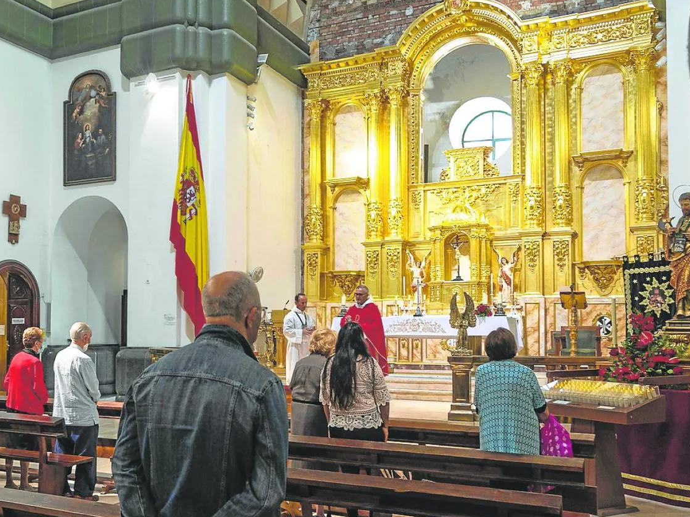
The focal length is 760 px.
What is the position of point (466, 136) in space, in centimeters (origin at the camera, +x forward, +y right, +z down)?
(1865, 298, -300)

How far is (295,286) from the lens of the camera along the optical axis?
53.5 ft

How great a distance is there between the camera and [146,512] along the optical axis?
92.8 inches

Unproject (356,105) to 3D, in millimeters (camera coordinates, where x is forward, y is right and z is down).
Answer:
(16264, 239, -3279)

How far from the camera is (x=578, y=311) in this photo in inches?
536

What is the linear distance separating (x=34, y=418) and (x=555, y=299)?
32.8ft

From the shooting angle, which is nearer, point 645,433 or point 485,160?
point 645,433

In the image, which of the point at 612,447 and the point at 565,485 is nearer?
the point at 565,485

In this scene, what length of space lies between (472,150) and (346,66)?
10.8 feet

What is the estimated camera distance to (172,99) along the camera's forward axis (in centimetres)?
1344

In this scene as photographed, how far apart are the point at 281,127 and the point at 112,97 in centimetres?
348

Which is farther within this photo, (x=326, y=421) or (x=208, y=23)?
(x=208, y=23)

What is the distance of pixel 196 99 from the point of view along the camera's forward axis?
13.5 m

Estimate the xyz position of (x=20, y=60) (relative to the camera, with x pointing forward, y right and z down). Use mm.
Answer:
(14228, -6075, -3705)

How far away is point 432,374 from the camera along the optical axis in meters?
14.0

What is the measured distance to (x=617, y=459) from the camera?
616 cm

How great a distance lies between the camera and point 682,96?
38.0ft

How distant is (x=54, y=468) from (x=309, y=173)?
35.9 feet

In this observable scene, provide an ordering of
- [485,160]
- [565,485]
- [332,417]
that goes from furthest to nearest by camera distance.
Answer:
[485,160] > [332,417] > [565,485]

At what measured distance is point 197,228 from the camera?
43.6 ft

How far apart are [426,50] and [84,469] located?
1169 centimetres

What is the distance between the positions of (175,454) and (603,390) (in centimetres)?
471

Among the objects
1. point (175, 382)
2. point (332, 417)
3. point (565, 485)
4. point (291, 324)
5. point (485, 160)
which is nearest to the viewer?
point (175, 382)
